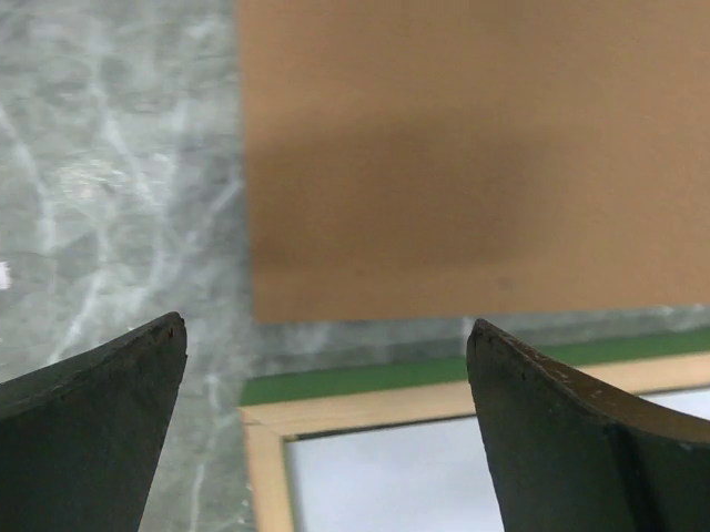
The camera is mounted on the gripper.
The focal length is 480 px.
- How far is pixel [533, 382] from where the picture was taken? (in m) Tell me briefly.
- From where the picture was taken, pixel [533, 382] is about 0.097 m away.
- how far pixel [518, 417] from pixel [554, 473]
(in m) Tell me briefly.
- The vector from pixel [518, 417] to pixel [554, 473] has a length of 0.019 m.
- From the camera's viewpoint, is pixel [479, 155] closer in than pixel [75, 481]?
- No
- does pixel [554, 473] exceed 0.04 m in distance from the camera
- Yes
